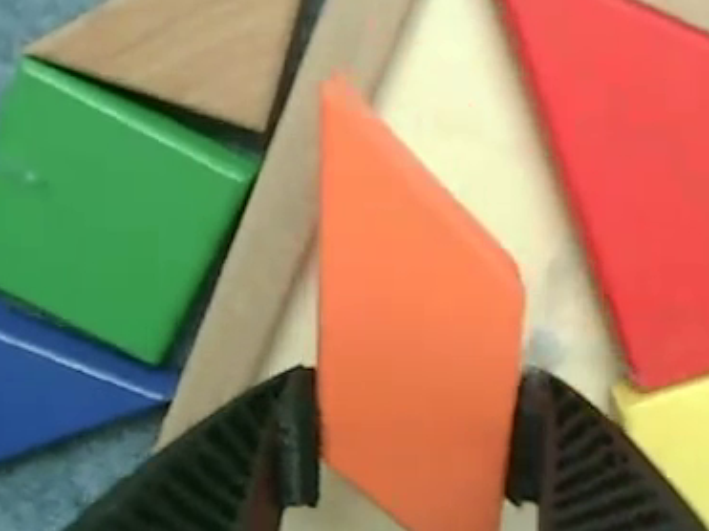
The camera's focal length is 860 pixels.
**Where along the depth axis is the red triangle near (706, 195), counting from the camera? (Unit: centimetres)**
Looks like 11.2 centimetres.

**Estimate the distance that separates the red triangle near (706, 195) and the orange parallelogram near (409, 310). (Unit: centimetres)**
About 4.2 centimetres.

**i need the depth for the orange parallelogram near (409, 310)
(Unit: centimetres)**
Somewhere near 10.7 centimetres.

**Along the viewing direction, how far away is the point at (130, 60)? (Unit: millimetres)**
The point at (130, 60) sits about 112 millimetres away.

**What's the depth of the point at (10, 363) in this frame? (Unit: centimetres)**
Roughly 12.8 centimetres.

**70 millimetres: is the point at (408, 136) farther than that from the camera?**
yes

